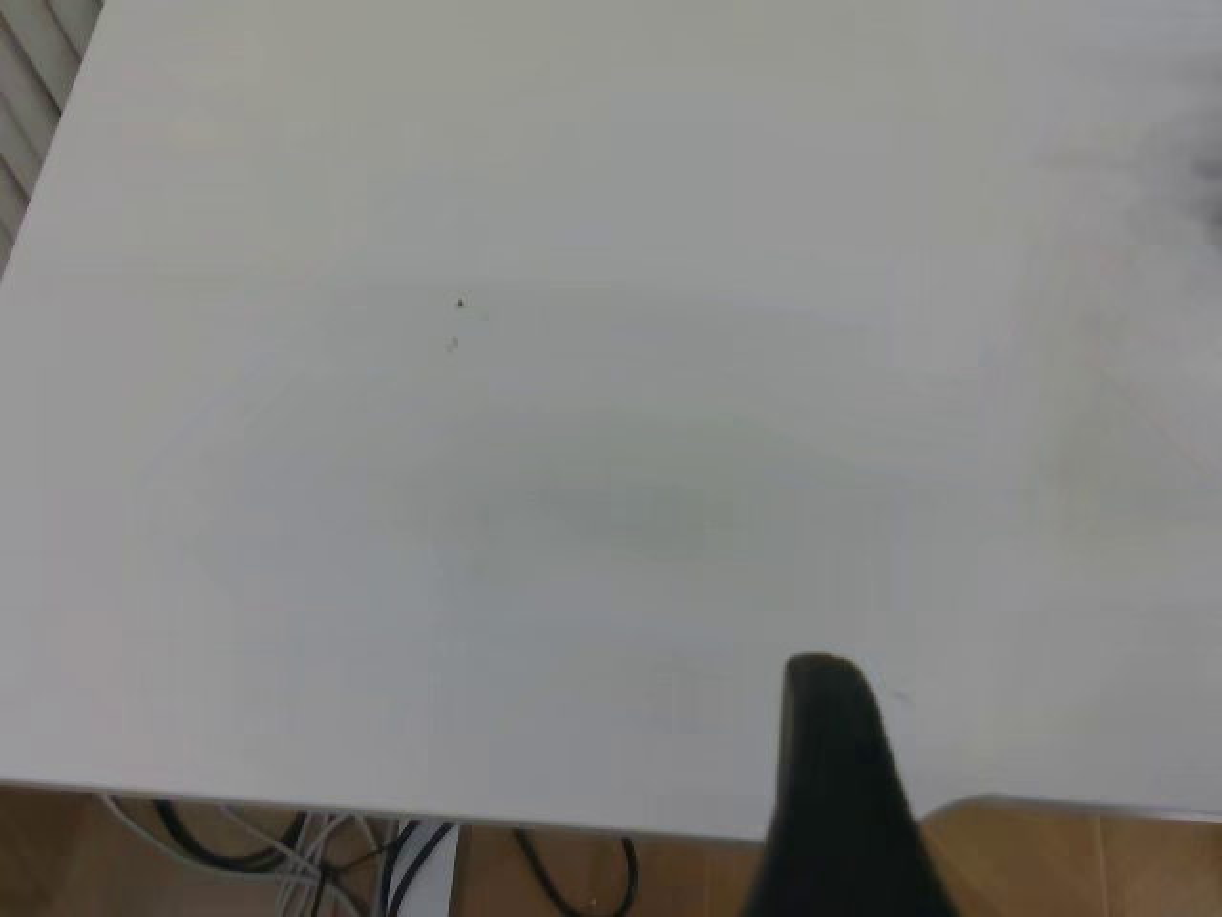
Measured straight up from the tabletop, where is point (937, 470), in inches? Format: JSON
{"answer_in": 0.0}
